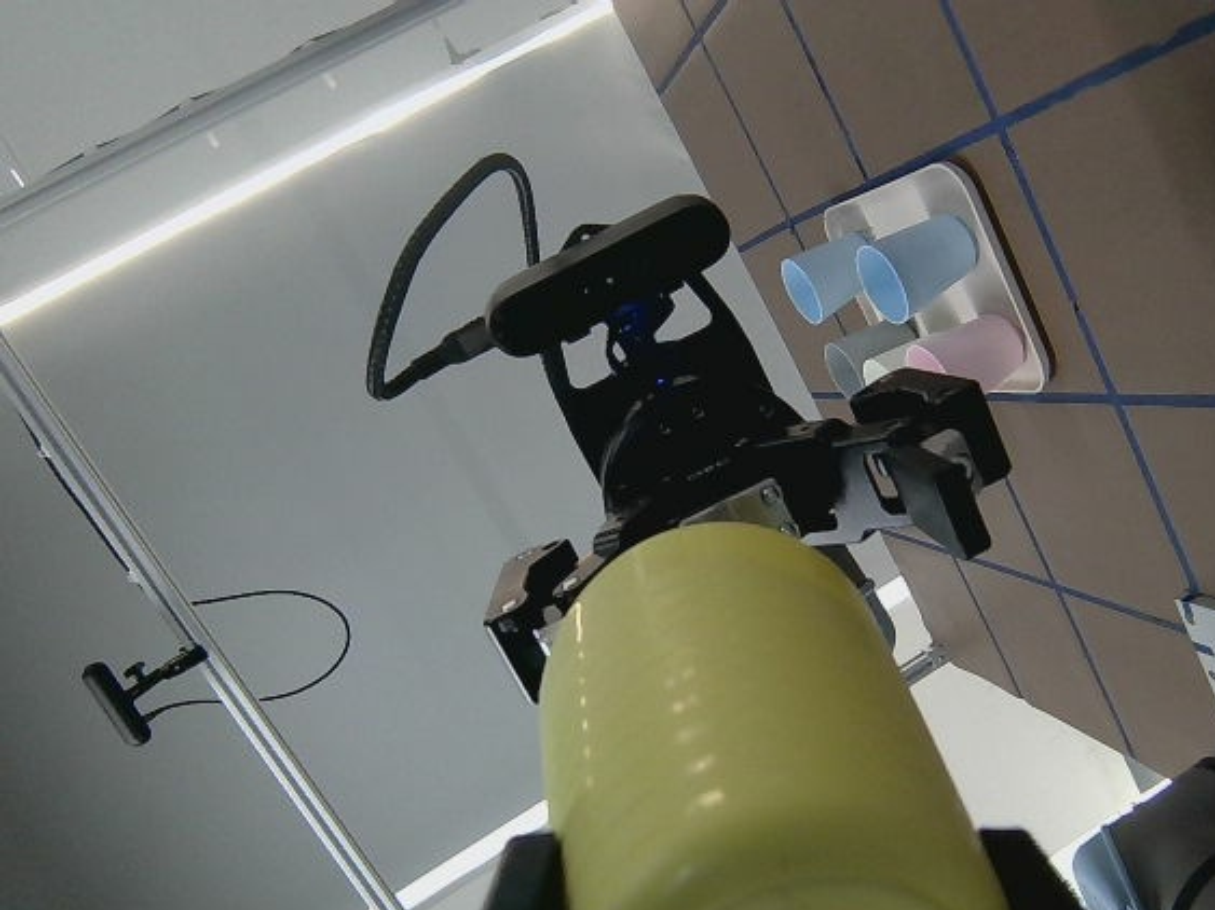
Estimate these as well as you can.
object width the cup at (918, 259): 6.3 centimetres
